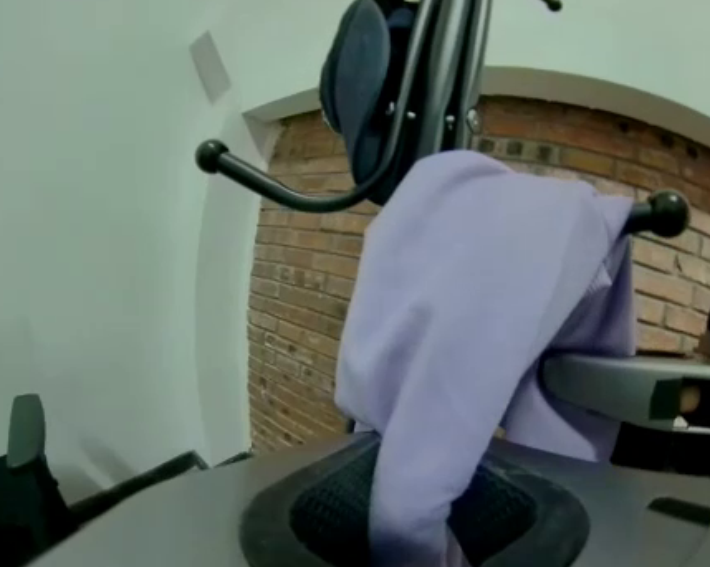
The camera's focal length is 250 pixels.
Prompt: By how much does the camera's distance to the spot at pixel [583, 147] exceed its distance to the spot at pixel [247, 182]?
(1) 227 mm
(2) 116 mm
Response: (1) 227 mm

Prompt: how far is the spot at pixel [538, 147] from the spot at pixel [583, 147] in real life
(1) 201 mm
(2) 102 mm
Response: (2) 102 mm

Prompt: Tell me how far into the scene the spot at pixel [252, 214] sits, measured from the camera.
(1) 510 mm
(2) 295 mm
(3) 883 mm
Response: (3) 883 mm

Prompt: Is the camera more than 150 mm away from the spot at pixel [417, 493]?
(1) Yes
(2) No
Response: (2) No

Prompt: What distance is there between the spot at pixel [252, 214] and the spot at pixel [310, 352]?
(1) 528 mm
(2) 292 mm
Response: (1) 528 mm

Prompt: Estimate how far from the lens the spot at pixel [417, 113] is.
(1) 83 mm
(2) 143 mm
(3) 48 mm
(4) 27 mm
Response: (2) 143 mm

